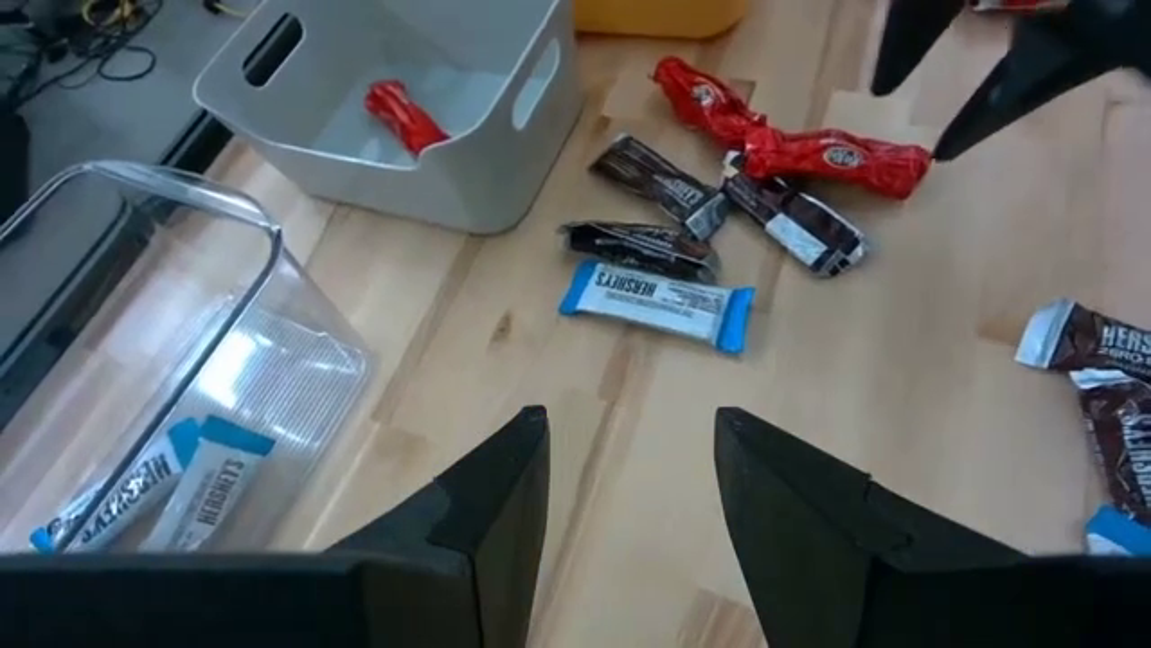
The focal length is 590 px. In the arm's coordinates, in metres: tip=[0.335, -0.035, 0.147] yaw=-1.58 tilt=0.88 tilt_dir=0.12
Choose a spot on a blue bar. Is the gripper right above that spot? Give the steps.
Blue bar: at (657, 305)
Going straight down, the gripper lands at: (666, 557)
Offset right in the image ~ 0.005 m
Offset up in the image ~ 0.114 m
Image right, in the arm's axes = (cos(yaw), sin(yaw)) = (cos(-1.58), sin(-1.58)) = (-0.009, -1.000)
Image up, in the arm's axes = (-sin(yaw), cos(yaw)) = (1.000, -0.009)
Move = offset right * image right + offset up * image up = 0.005 * (-0.009, -1.000) + 0.114 * (1.000, -0.009) = (0.114, -0.006) m
Goal = tip + move = (0.335, -0.035) + (0.114, -0.006) = (0.449, -0.041) m
Length of the move = sqrt(0.114**2 + (-0.006)**2) = 0.114 m
Lined up (within 0.02 m)? 0.114 >= 0.02, so no
